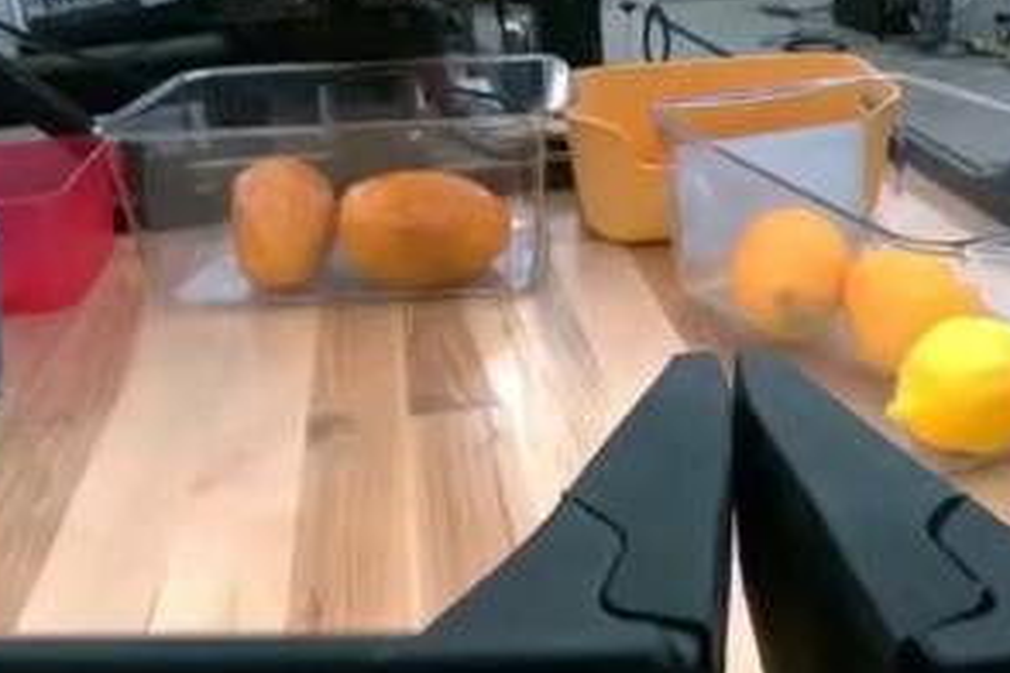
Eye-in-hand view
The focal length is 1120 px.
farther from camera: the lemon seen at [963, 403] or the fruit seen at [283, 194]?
the fruit
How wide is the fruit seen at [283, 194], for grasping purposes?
5.3 cm
